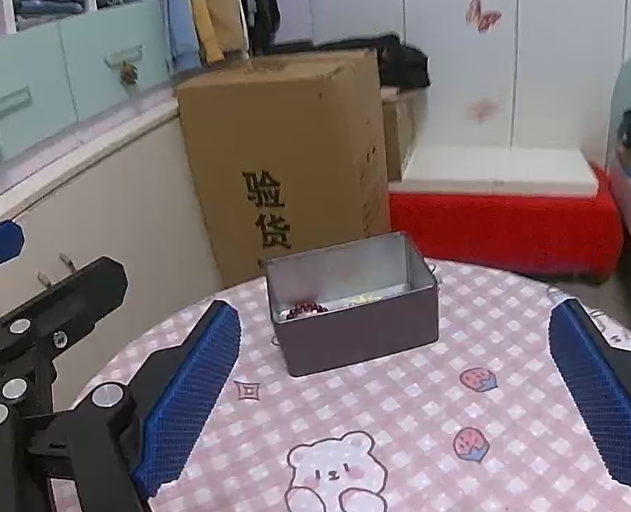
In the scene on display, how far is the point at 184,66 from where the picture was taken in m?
1.128

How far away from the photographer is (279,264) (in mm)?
441

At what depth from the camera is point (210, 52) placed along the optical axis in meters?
1.114

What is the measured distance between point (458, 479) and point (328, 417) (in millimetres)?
117

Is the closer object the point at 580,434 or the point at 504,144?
the point at 580,434

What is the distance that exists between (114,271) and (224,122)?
947 mm

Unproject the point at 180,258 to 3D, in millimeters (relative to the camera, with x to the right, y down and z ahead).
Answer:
(-368, 15, 1184)

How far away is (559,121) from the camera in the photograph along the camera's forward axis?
4.556 feet

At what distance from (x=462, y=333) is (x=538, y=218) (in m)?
1.037

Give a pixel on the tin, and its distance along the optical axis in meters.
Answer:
(359, 339), 0.384 meters

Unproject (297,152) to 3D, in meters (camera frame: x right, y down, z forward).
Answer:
(-0.043, -0.234, 1.000)

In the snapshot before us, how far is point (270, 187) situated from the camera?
3.566 ft

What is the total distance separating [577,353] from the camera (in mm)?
88

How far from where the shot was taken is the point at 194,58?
3.673ft

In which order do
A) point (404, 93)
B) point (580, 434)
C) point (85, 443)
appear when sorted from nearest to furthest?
point (85, 443) < point (580, 434) < point (404, 93)

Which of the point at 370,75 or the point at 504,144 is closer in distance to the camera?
the point at 370,75

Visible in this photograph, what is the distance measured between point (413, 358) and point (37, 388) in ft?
1.131

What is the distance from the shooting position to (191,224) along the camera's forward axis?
3.967 feet
